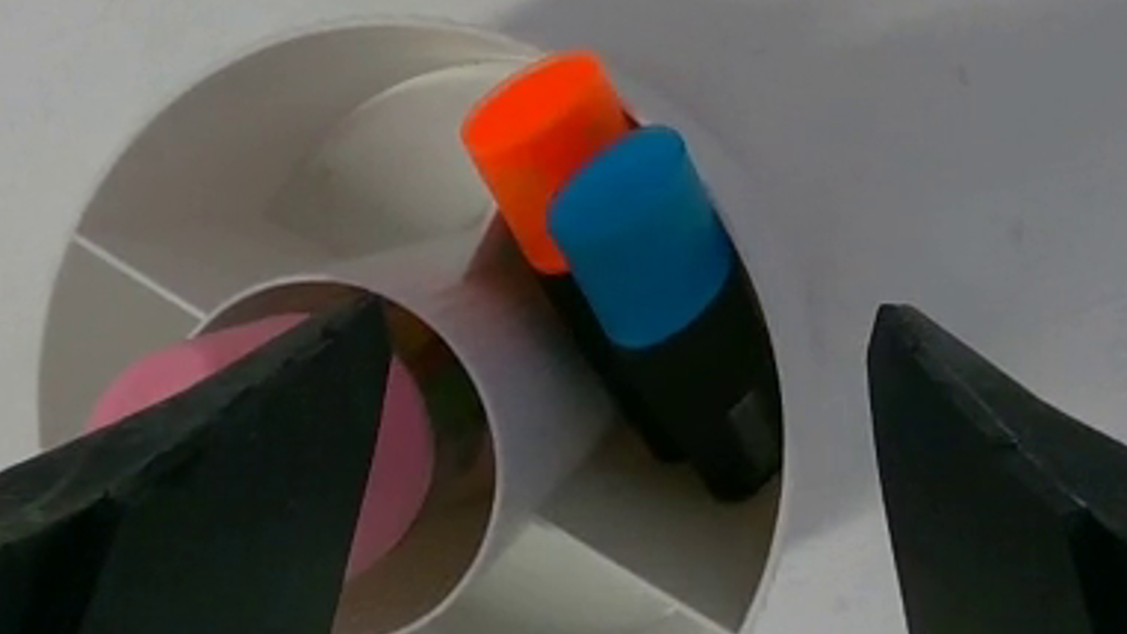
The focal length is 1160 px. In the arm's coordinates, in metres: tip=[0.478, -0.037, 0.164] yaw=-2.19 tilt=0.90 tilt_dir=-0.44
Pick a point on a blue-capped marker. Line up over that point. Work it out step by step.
Blue-capped marker: pixel (641, 240)
Where the gripper would land: (686, 303)
Error right in the image ≈ -0.006 m
Error up in the image ≈ 0.010 m
Image right, in the arm's axes = (cos(yaw), sin(yaw)) = (cos(-2.19), sin(-2.19)) = (-0.580, -0.814)
Image up, in the arm's axes = (-sin(yaw), cos(yaw)) = (0.814, -0.580)
Move = error right × image right + error up × image up = -0.006 × (-0.580, -0.814) + 0.010 × (0.814, -0.580) = (0.012, -0.001) m
Goal = tip + move = (0.478, -0.037) + (0.012, -0.001) = (0.490, -0.038) m
Length of the move = √(0.012² + (-0.001)²) = 0.012 m
Lined up already (within 0.02 m)? 0.012 < 0.02, so yes
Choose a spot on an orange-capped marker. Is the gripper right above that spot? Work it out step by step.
Orange-capped marker: pixel (547, 143)
Where the gripper would land: (686, 303)
Error right in the image ≈ -0.021 m
Error up in the image ≈ 0.026 m
Image right, in the arm's axes = (cos(yaw), sin(yaw)) = (cos(-2.19), sin(-2.19)) = (-0.580, -0.814)
Image up, in the arm's axes = (-sin(yaw), cos(yaw)) = (0.814, -0.580)
Move = error right × image right + error up × image up = -0.021 × (-0.580, -0.814) + 0.026 × (0.814, -0.580) = (0.033, 0.002) m
Goal = tip + move = (0.478, -0.037) + (0.033, 0.002) = (0.511, -0.035) m
Length of the move = √(0.033² + 0.002²) = 0.033 m
Lined up (within 0.02 m)? 0.033 ≥ 0.02, so no
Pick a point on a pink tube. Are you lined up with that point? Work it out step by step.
Pink tube: pixel (408, 446)
Where the gripper would land: (686, 303)
Error right in the image ≈ -0.036 m
Error up in the image ≈ -0.020 m
Image right, in the arm's axes = (cos(yaw), sin(yaw)) = (cos(-2.19), sin(-2.19)) = (-0.580, -0.814)
Image up, in the arm's axes = (-sin(yaw), cos(yaw)) = (0.814, -0.580)
Move = error right × image right + error up × image up = -0.036 × (-0.580, -0.814) + (-0.020) × (0.814, -0.580) = (0.005, 0.041) m
Goal = tip + move = (0.478, -0.037) + (0.005, 0.041) = (0.483, 0.004) m
Length of the move = √(0.005² + 0.041²) = 0.041 m
Lined up (within 0.02 m)? 0.041 ≥ 0.02, so no
